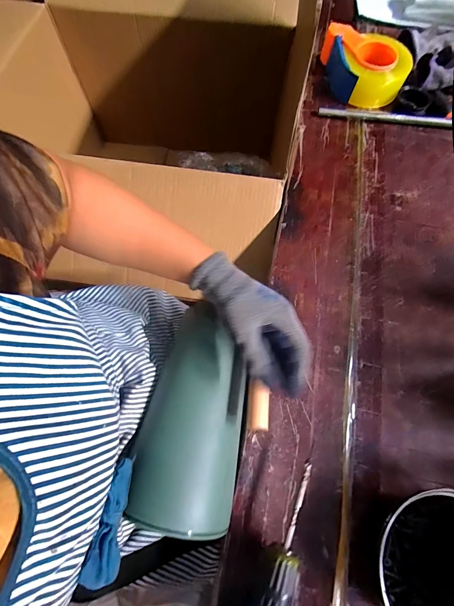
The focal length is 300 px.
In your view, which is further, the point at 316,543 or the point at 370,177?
the point at 370,177

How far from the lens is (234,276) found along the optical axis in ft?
1.050

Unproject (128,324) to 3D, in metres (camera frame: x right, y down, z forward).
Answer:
(-0.137, 0.029, 0.418)

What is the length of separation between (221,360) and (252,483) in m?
0.152

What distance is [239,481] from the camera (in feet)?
1.175

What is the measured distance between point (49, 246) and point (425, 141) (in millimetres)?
670

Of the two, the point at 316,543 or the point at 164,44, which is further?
the point at 164,44

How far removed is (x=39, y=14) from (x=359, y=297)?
3.170 feet

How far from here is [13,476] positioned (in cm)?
14.7

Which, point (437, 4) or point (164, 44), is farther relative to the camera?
point (164, 44)

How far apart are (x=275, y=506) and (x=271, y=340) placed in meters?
0.198

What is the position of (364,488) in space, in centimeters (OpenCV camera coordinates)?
(16.4, 22.0, 35.8)

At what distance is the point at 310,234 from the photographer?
489mm

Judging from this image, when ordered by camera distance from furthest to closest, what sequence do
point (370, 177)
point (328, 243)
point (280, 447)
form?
point (370, 177) > point (328, 243) > point (280, 447)

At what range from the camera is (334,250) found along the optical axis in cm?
48.0

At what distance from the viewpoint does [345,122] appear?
1.929ft

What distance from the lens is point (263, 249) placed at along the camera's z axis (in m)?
0.508

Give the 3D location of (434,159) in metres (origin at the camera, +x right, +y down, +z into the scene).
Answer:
(0.385, -0.266, 0.557)

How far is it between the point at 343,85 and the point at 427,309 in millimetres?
457

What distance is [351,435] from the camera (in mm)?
379

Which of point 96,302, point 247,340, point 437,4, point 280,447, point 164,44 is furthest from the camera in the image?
point 164,44

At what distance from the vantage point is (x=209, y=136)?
1232mm

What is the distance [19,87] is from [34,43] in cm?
23.3
